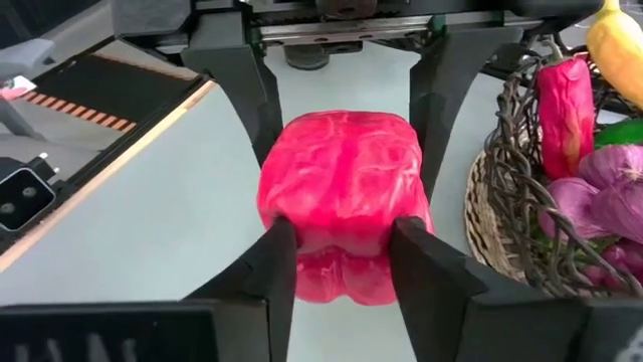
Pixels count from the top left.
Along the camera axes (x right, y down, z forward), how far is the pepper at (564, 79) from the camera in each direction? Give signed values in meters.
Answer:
(0.186, -0.075, 0.247)
